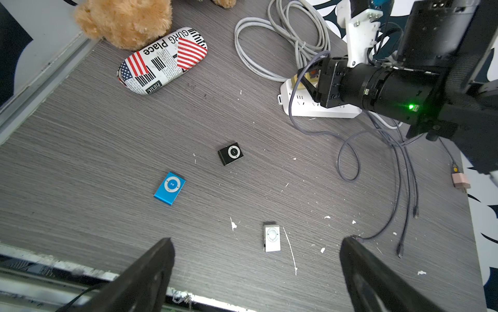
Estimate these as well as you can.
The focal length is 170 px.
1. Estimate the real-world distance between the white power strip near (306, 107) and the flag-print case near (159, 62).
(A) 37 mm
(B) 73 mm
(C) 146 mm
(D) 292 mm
(D)
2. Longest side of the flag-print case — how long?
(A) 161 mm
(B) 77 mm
(A)
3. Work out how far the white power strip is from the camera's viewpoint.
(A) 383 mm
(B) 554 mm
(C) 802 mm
(A)
